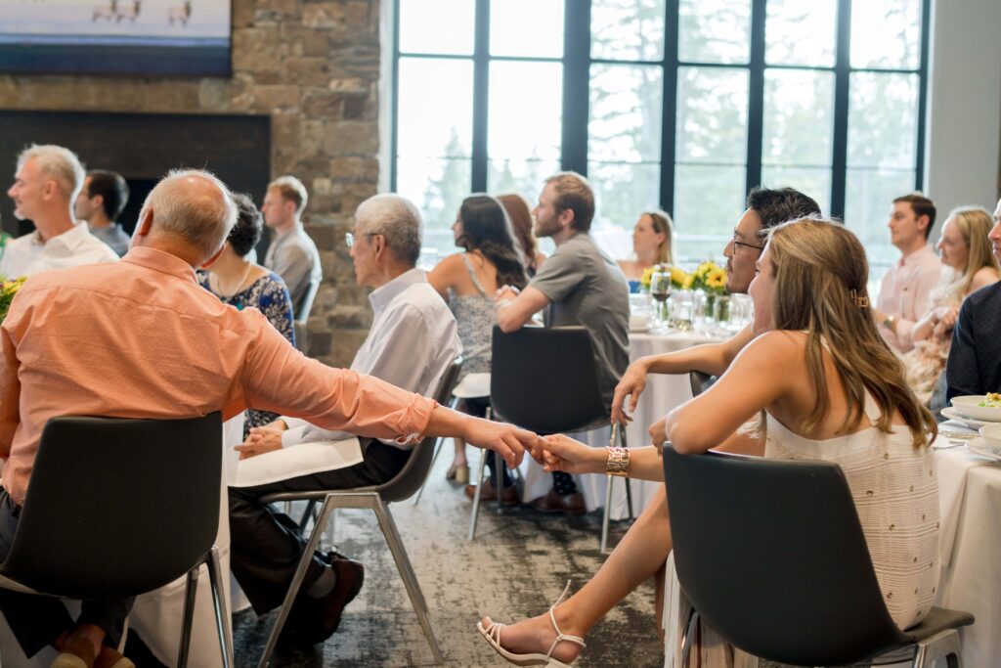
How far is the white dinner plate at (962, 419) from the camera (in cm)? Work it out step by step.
Edges: (940, 410), (981, 427)
Physical size ≈ 9.8 cm
Apparent size = √((981 − 940)² + (427 − 410)²) = 44 px
Focal length ≈ 1110 px
Depth = focal length × physical size ÷ apparent size = 1110 × 9.8 ÷ 44 = 247.2 cm
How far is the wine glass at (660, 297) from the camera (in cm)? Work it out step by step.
Edges: (662, 266), (660, 320)
Physical size ≈ 26.1 cm
Apparent size = √((662 − 660)² + (320 − 266)²) = 54 px
Depth = focal length × physical size ÷ apparent size = 1110 × 26.1 ÷ 54 = 536.5 cm
